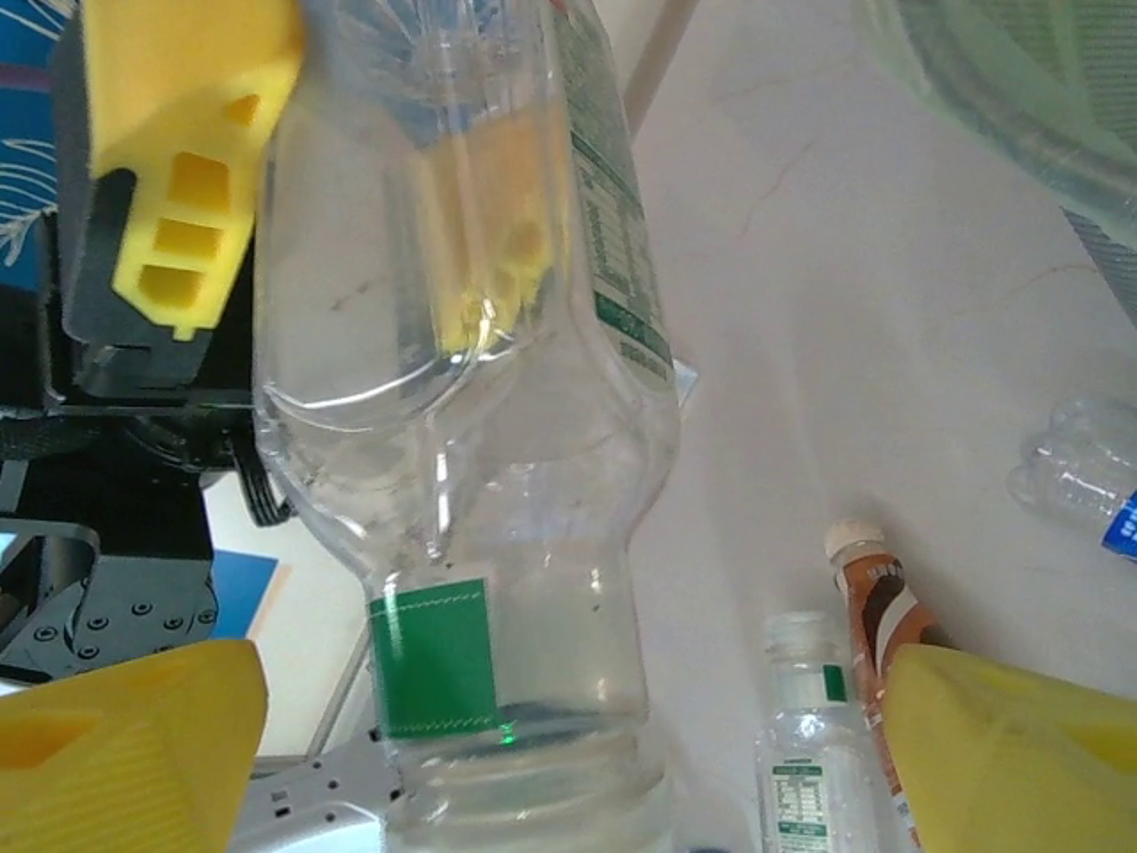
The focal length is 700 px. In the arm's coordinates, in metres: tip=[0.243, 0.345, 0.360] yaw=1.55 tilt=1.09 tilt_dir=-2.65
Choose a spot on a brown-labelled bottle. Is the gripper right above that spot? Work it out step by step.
Brown-labelled bottle: at (882, 624)
Spot straight below the gripper: (1080, 721)
Offset right in the image ≈ -0.066 m
Offset up in the image ≈ 0.045 m
Image right, in the arm's axes = (cos(yaw), sin(yaw)) = (cos(1.55), sin(1.55)) = (0.021, 1.000)
Image up, in the arm's axes = (-sin(yaw), cos(yaw)) = (-1.000, 0.021)
Move = offset right · image right + offset up · image up = -0.066 · (0.021, 1.000) + 0.045 · (-1.000, 0.021) = (-0.046, -0.065) m
Target = tip + move = (0.243, 0.345) + (-0.046, -0.065) = (0.197, 0.280) m
Length of the move = √((-0.046)² + (-0.065)²) = 0.080 m
Lined up (within 0.02 m)? 0.080 ≥ 0.02, so no
